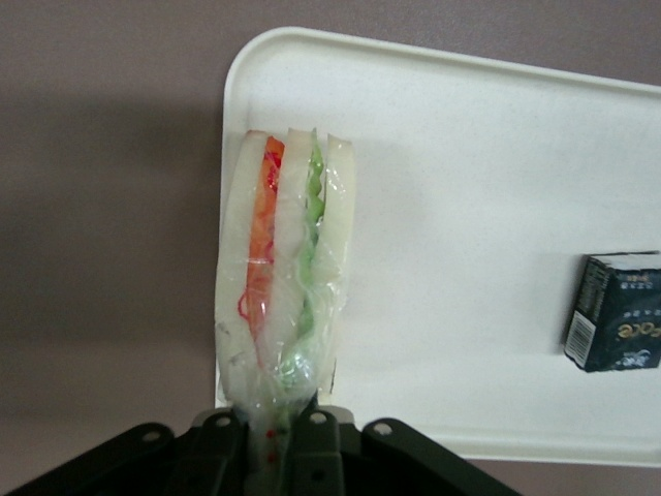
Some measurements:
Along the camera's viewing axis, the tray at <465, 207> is 23.7cm out.
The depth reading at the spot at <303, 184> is 15.0cm.
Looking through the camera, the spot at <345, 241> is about 14.8cm away.
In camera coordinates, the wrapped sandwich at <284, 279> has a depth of 14.1cm.
